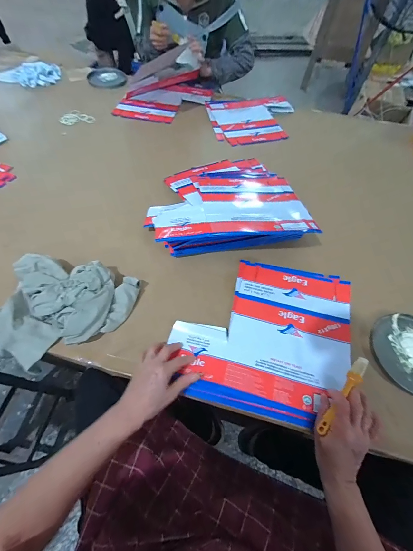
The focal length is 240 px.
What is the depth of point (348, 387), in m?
0.384
